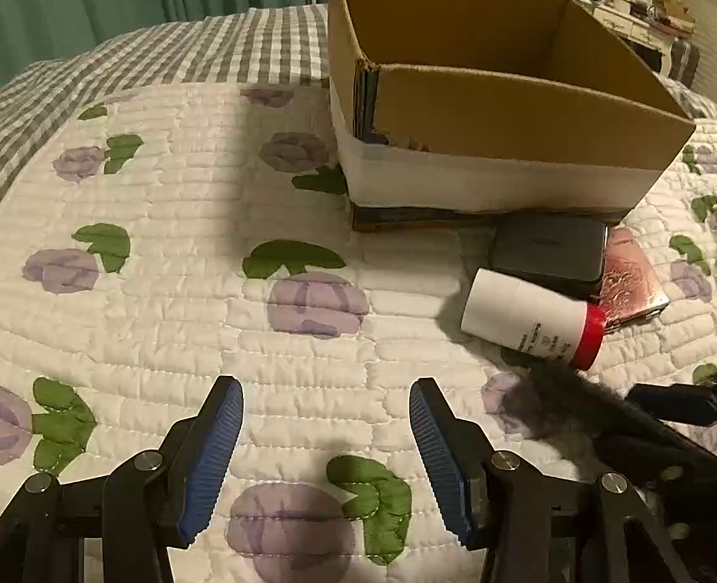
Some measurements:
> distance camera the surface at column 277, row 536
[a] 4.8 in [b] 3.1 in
a
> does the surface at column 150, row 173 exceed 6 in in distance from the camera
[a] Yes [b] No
a
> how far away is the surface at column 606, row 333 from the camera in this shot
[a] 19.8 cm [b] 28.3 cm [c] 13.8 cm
a
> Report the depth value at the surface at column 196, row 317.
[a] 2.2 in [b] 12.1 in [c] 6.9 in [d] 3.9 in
c
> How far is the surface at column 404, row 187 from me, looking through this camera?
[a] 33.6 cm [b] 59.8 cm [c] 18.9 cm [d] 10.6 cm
c
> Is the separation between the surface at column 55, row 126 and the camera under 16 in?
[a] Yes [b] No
a
